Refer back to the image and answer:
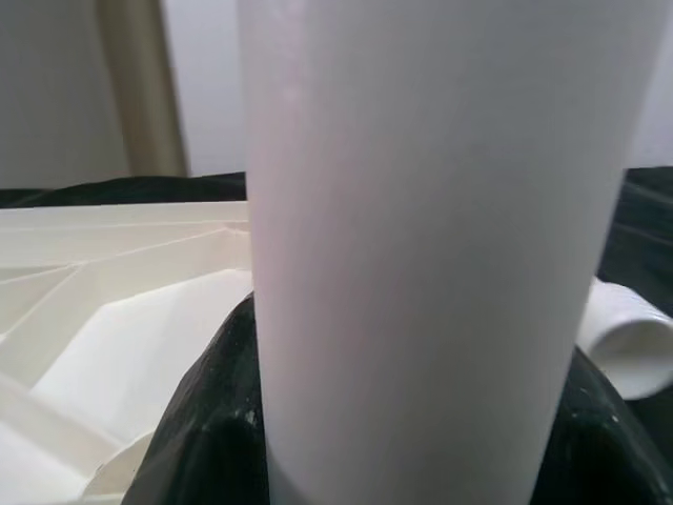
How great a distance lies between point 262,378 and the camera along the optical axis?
0.060m

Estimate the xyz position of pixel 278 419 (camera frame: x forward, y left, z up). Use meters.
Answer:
(0.058, 0.008, -0.024)

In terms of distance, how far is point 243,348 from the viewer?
0.065 metres

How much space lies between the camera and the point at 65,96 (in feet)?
2.708

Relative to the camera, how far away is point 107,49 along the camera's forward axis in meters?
0.804

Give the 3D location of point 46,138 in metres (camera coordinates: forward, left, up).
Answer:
(0.844, 0.579, 0.213)

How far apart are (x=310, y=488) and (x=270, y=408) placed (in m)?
0.012

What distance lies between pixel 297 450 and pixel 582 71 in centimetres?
5.6

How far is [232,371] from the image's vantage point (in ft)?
0.202

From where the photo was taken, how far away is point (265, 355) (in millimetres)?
58

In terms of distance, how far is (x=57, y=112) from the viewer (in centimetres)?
83.1

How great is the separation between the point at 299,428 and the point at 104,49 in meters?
0.953

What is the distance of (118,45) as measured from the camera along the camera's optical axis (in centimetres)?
80.2

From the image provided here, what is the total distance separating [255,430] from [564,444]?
4.3 centimetres

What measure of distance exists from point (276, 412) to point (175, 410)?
14 mm

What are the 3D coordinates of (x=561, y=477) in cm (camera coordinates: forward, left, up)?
(6.0, -3.2, -3.3)

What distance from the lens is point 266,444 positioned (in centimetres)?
6.0
